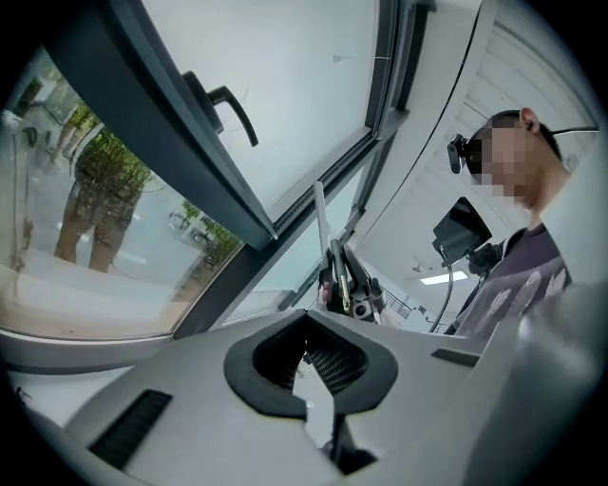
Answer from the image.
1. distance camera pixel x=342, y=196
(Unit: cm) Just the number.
107.0
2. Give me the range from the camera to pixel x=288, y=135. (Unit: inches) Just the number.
14.0
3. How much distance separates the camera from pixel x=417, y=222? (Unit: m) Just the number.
1.928
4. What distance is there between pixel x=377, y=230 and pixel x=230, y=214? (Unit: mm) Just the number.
2903
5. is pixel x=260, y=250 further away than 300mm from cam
yes
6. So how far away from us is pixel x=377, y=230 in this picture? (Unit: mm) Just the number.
2693
